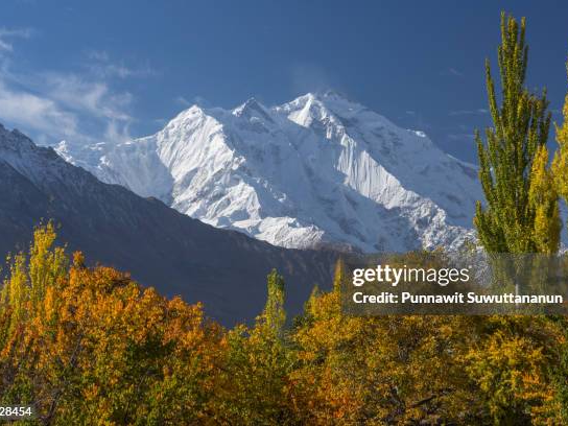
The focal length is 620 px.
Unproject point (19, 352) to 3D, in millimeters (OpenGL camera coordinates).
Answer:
(-9690, -5104, -22733)

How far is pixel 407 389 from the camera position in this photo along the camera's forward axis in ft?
94.5

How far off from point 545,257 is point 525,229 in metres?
1.85

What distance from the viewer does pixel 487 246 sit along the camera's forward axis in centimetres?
3083

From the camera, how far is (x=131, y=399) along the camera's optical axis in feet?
68.1

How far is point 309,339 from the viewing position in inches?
1260

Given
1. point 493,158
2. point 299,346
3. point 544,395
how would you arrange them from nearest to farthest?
point 544,395 < point 493,158 < point 299,346

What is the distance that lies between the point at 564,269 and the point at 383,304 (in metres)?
7.97

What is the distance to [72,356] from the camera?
20707 mm

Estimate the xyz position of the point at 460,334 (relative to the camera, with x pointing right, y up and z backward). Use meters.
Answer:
(8.35, -5.74, -29.34)

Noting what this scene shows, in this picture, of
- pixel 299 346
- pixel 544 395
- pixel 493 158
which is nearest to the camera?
pixel 544 395

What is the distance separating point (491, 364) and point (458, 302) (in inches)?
149

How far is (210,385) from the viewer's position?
26.7 metres

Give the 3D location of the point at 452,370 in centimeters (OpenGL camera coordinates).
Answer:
(792, -738, -2918)

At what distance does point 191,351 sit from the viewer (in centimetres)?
2552

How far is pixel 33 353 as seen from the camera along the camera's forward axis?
23671 millimetres

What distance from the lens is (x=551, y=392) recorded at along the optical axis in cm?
2633

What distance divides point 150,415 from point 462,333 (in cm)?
1660

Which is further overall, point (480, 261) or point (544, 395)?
point (480, 261)

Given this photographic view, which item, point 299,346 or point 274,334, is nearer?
point 274,334

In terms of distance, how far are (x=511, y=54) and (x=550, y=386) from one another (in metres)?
16.2

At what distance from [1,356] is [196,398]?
7122mm
